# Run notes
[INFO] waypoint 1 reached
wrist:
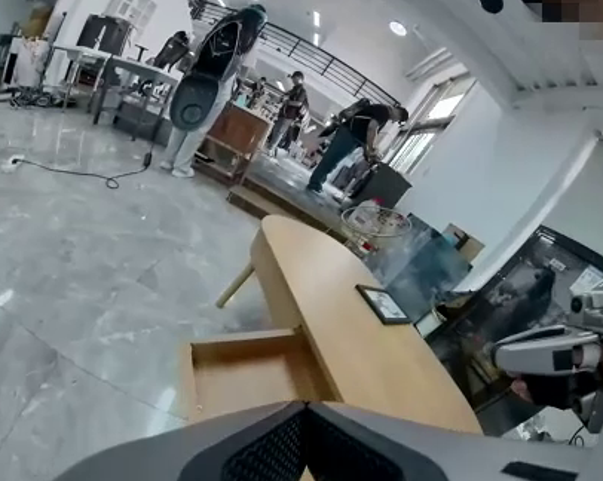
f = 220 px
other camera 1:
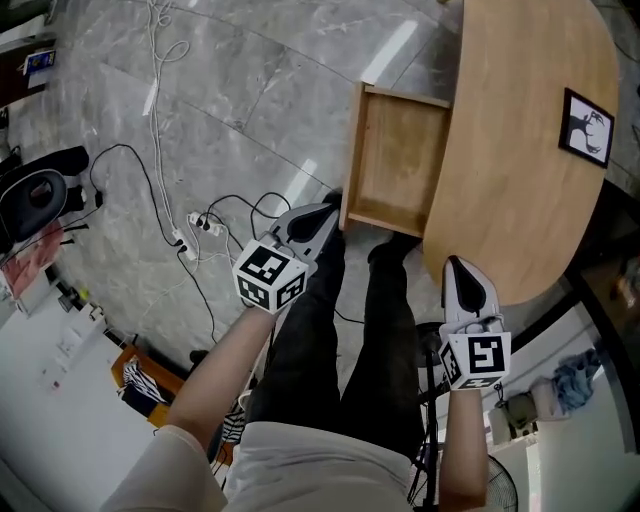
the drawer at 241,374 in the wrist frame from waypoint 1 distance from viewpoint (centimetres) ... 36.3
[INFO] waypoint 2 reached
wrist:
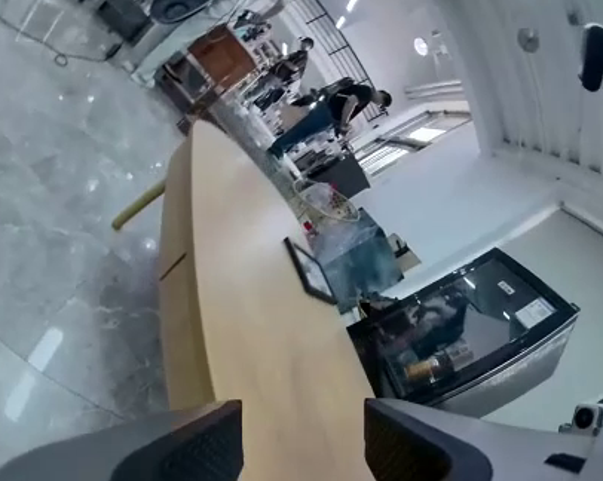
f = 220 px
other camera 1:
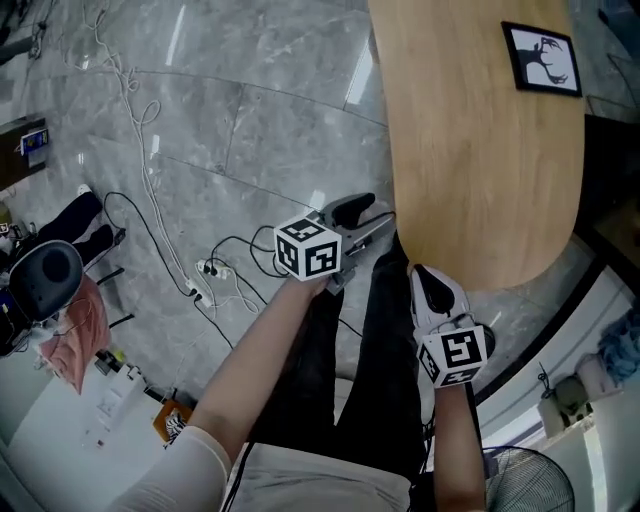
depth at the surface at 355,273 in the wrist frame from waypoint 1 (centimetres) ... 78.5
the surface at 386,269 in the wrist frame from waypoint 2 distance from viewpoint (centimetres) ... 164.7
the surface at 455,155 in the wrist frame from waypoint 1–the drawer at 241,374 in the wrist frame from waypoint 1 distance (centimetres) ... 347.9
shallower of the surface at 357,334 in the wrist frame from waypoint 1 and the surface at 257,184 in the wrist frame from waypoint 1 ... surface at 357,334 in the wrist frame from waypoint 1
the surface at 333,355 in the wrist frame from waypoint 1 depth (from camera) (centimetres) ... 35.1
